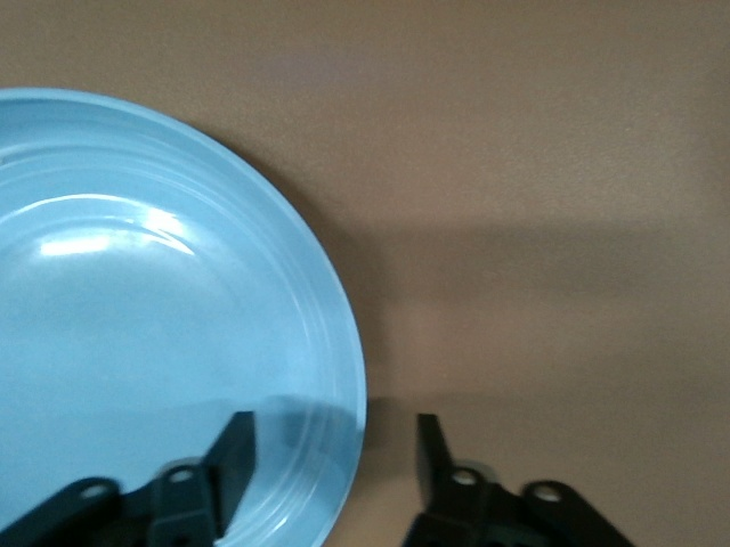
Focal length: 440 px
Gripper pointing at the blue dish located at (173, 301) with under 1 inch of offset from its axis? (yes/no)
No
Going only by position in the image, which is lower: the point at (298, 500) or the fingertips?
The point at (298, 500)
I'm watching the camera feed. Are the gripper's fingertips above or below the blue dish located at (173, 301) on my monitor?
Below
